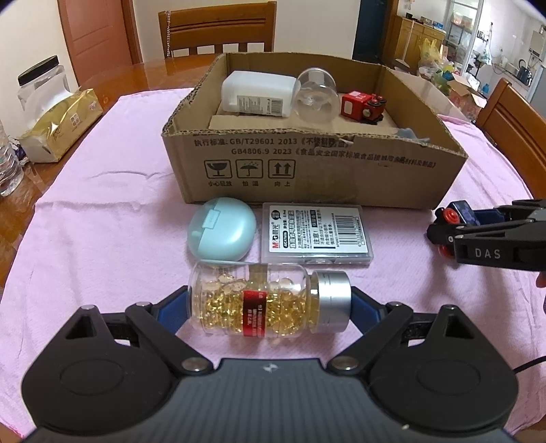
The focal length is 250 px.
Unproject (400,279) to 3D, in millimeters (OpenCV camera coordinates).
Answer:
(104, 40, 181)

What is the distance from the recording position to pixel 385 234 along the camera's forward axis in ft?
0.673

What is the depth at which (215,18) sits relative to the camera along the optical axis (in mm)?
593

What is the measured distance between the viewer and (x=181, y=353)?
2.51 inches

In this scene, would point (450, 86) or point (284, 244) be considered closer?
point (284, 244)

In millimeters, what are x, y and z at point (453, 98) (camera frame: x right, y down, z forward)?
(2210, -1570, 2163)

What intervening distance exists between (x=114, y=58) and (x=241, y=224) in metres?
2.078

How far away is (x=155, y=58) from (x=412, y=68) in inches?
129.72

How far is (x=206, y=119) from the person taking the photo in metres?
0.256

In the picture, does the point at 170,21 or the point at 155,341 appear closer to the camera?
the point at 155,341

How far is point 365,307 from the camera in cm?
11.2

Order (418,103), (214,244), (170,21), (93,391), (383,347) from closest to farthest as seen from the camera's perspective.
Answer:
(93,391) < (383,347) < (214,244) < (418,103) < (170,21)

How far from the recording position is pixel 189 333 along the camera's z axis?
155 mm

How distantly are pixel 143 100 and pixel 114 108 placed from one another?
56mm

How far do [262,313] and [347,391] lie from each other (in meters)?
0.079

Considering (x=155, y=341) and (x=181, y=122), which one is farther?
(x=181, y=122)

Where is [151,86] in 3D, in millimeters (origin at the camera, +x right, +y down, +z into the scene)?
(-228, -275, 396)

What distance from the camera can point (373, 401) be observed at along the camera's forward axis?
0.146 ft

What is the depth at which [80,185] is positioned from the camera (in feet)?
0.769

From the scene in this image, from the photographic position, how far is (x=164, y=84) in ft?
1.304

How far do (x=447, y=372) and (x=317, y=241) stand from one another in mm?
146

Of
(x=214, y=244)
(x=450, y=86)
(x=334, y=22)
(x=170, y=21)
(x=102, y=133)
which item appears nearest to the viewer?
(x=214, y=244)

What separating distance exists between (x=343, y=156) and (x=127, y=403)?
182 millimetres
